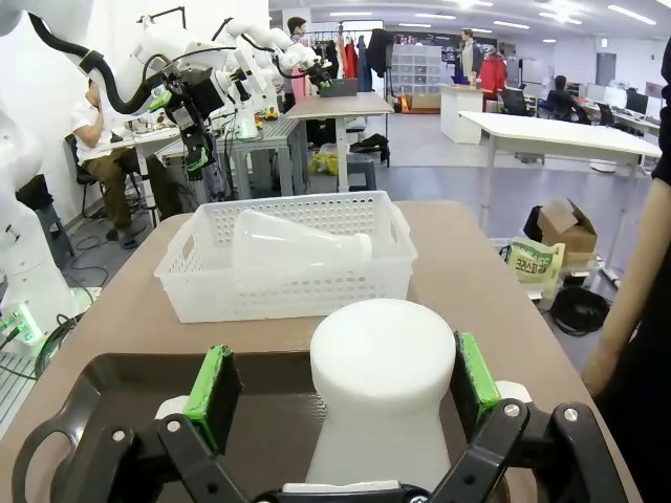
In this picture, how far from the camera is the spot at (501, 206)? A rough figure will do. Reply in plain English.
The image puts the spot at (501, 206) at a depth of 289 cm.
Tell me how far into the scene the spot at (189, 117) sits, measured from the camera. A rough figure will do. Reply in plain English.
In this image, the depth of the spot at (189, 117) is roughly 46 cm.
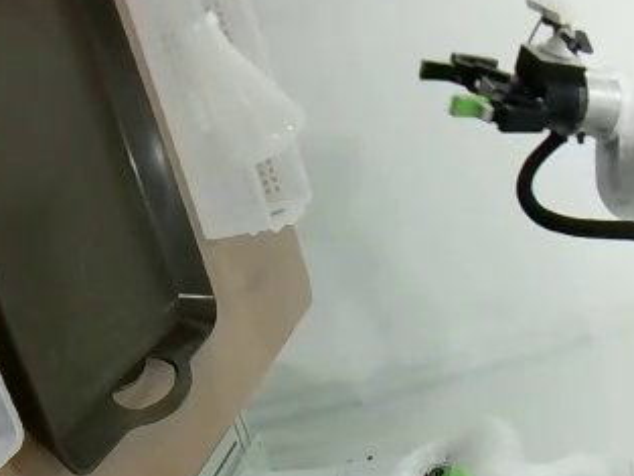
In this picture, how far from the camera is the spot at (163, 312)? A rough figure will do. Reply in plain English.
The image puts the spot at (163, 312) at a depth of 59 cm.
Tell me how far into the scene the spot at (430, 357) sits, measured from the camera. A rough figure will do. Reply in plain English.
In this image, the depth of the spot at (430, 357) is roughly 194 cm.
